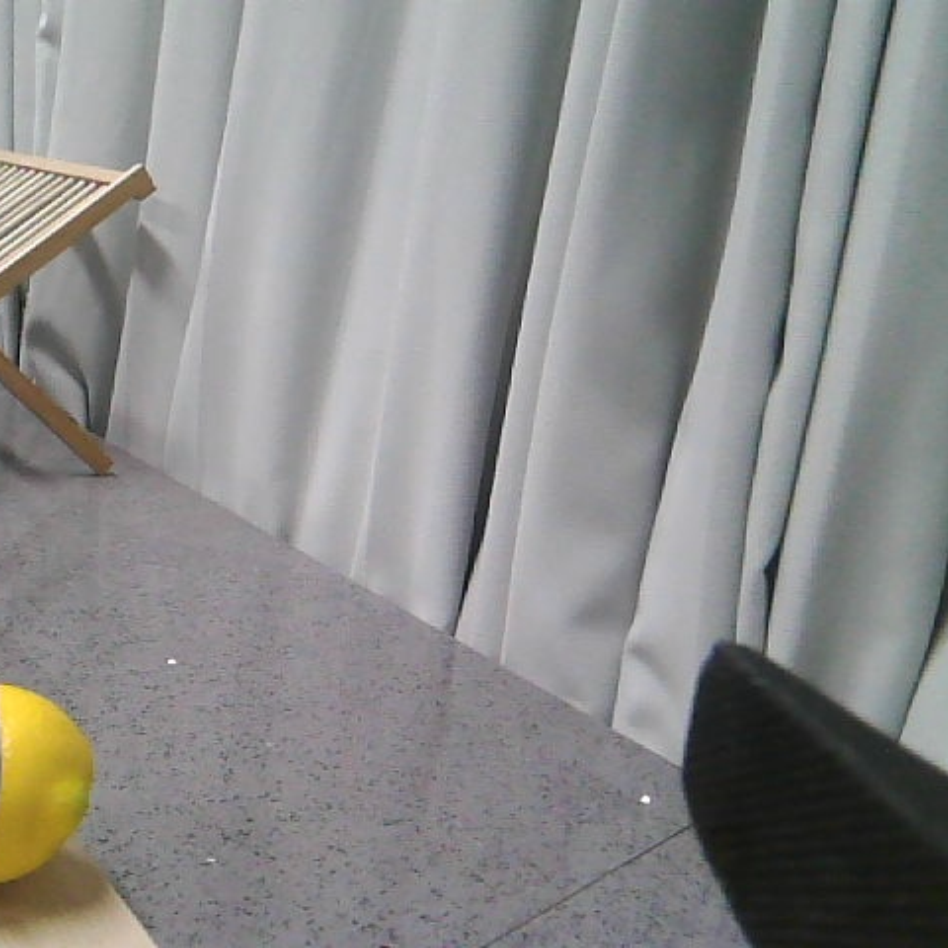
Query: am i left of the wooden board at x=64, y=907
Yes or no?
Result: No
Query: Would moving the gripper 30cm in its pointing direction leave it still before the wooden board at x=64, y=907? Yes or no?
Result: No
